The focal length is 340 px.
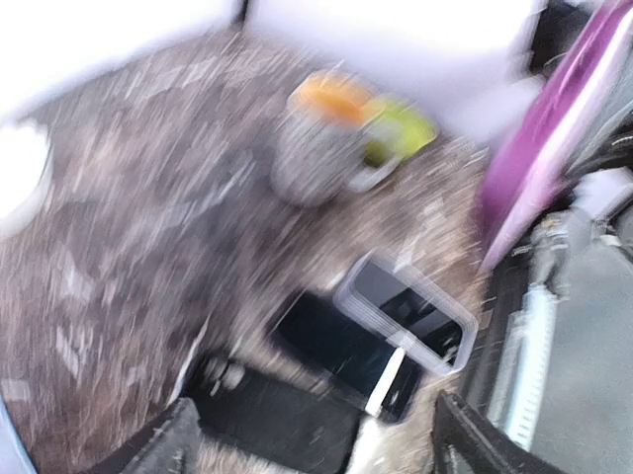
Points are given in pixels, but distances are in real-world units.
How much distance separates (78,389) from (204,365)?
11.5 centimetres

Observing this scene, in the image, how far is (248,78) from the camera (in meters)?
0.54

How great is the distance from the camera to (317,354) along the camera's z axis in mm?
294

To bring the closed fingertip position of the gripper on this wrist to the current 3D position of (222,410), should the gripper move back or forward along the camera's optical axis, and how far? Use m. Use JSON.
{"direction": "forward", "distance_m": 0.154}

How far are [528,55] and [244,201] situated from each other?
0.31 metres

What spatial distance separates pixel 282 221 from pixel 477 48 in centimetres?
53.9

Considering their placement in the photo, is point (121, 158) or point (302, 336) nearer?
point (302, 336)

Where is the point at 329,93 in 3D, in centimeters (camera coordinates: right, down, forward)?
(2.4, -16.3, 35.9)

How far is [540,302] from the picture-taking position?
15.78 inches

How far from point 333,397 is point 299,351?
2.06 inches

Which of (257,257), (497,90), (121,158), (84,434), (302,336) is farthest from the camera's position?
(497,90)

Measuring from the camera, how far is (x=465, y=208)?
47.4 cm

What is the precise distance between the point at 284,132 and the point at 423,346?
0.891 feet

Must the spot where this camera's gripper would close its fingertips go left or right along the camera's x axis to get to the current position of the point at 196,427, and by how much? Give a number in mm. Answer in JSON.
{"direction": "left", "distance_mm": 38}

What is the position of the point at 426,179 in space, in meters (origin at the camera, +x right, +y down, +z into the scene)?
(0.180, -0.089, 0.489)

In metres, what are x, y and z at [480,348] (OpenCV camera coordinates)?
(0.196, 0.125, 0.339)

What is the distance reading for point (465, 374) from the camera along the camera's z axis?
0.32 m

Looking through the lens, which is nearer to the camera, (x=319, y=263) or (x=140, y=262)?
(x=140, y=262)

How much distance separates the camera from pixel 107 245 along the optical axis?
302 mm

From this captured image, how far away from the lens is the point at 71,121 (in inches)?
15.14

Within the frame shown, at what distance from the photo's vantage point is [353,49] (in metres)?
0.69

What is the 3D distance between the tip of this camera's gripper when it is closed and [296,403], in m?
0.19

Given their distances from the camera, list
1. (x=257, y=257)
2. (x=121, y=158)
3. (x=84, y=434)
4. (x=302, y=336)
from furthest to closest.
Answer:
(x=121, y=158)
(x=257, y=257)
(x=302, y=336)
(x=84, y=434)

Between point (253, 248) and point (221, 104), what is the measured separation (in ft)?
0.86

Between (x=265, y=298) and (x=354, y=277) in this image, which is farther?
(x=354, y=277)

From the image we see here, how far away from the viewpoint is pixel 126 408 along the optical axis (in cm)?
22.5

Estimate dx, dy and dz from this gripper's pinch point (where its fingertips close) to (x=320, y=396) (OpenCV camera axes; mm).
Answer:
(9, 83, 180)
